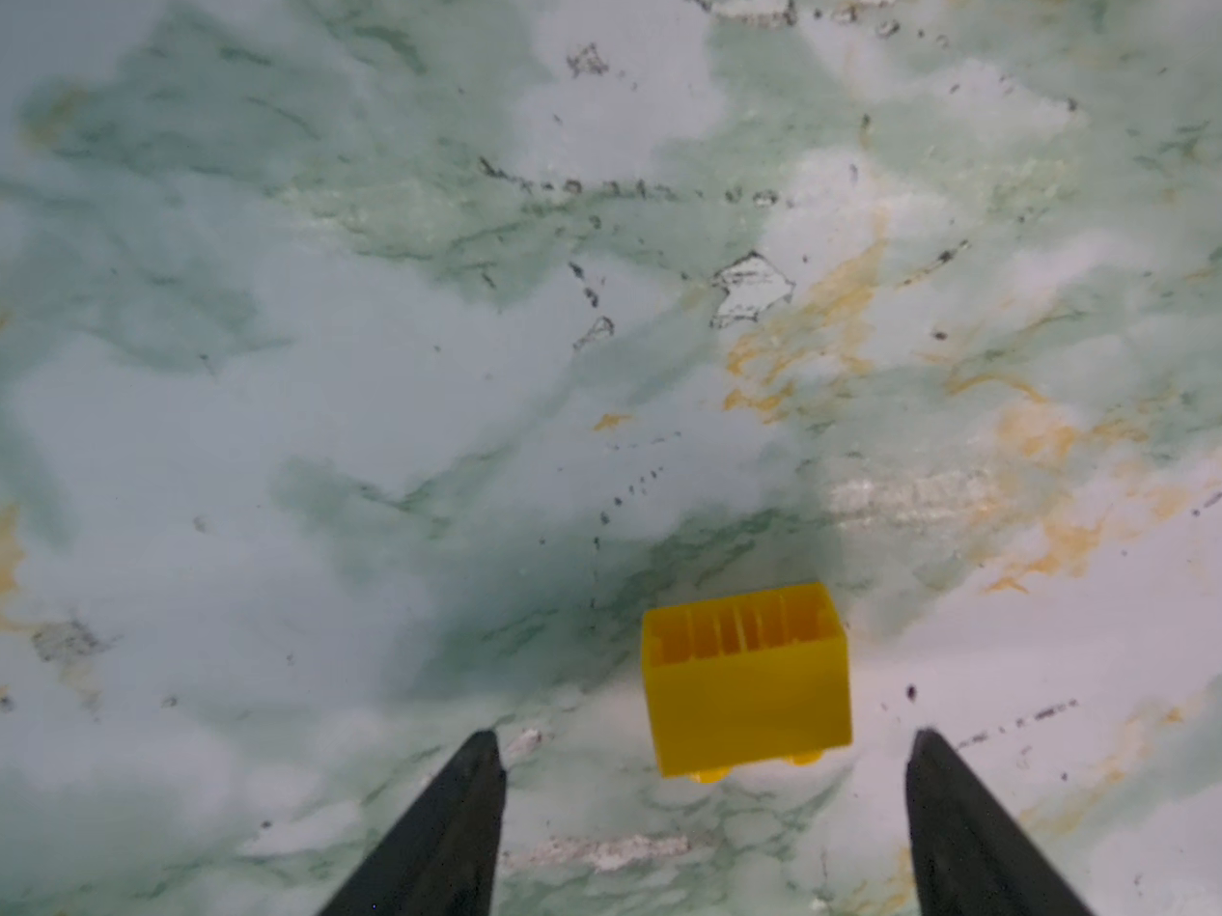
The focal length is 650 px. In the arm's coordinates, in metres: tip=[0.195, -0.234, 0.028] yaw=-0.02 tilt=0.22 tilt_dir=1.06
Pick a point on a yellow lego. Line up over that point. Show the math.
Yellow lego: at (741, 658)
Spot straight below the gripper: (688, 732)
Offset right in the picture ≈ 0.008 m
Offset up in the picture ≈ 0.012 m
Picture right, in the arm's axes = (cos(yaw), sin(yaw)) = (cos(-0.02), sin(-0.02)) = (1.000, -0.020)
Picture up, in the arm's axes = (-sin(yaw), cos(yaw)) = (0.020, 1.000)
Move = offset right * picture right + offset up * picture up = 0.008 * (1.000, -0.020) + 0.012 * (0.020, 1.000) = (0.008, 0.012) m
Target = tip + move = (0.195, -0.234) + (0.008, 0.012) = (0.203, -0.222) m
Distance to move = sqrt(0.008^2 + 0.012^2) = 0.014 m
Already lined up (within 0.02 m)? 0.014 < 0.02, so yes
